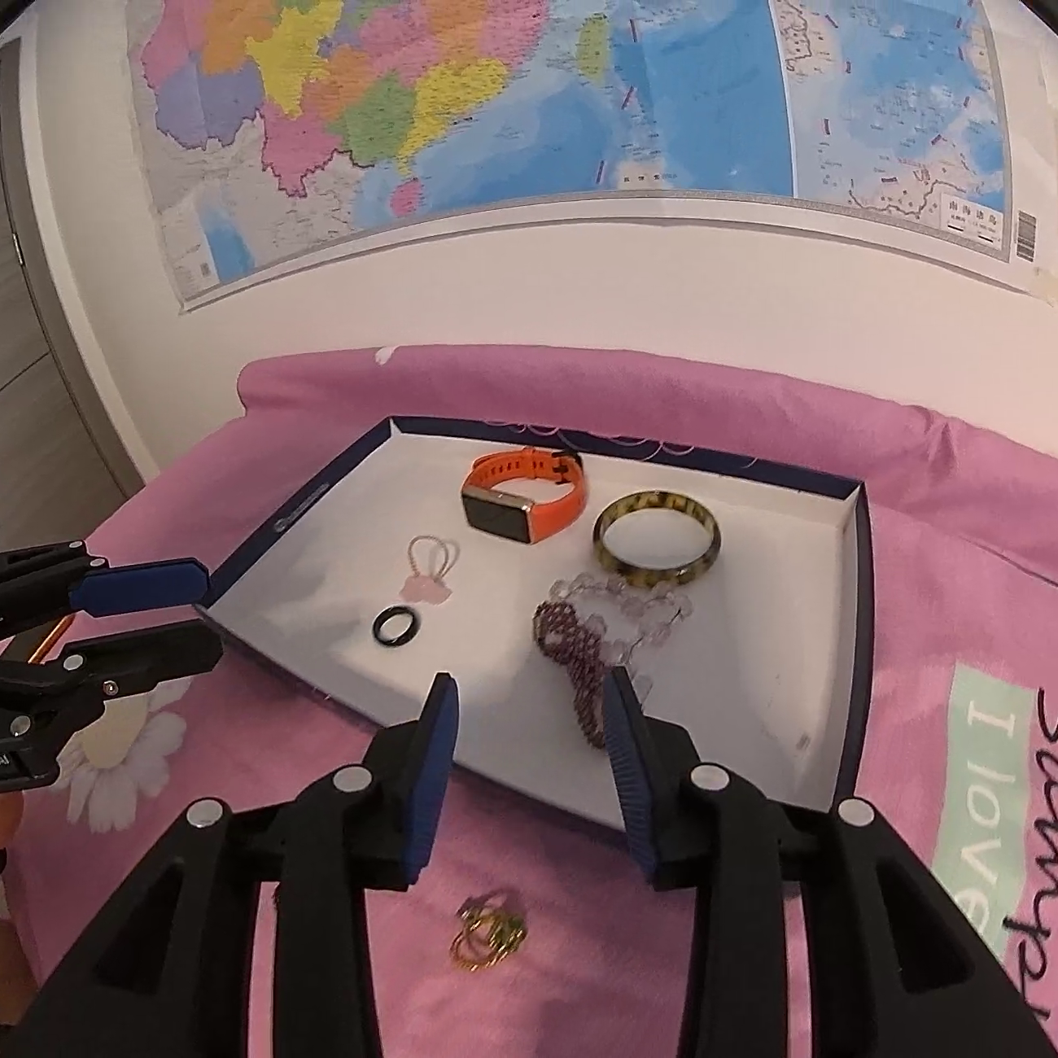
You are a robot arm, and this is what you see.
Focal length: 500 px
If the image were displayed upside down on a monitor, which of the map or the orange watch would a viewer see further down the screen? the map
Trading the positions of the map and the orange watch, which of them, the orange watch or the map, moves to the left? the orange watch
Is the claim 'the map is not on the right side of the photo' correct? yes
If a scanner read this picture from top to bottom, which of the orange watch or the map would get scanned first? the map
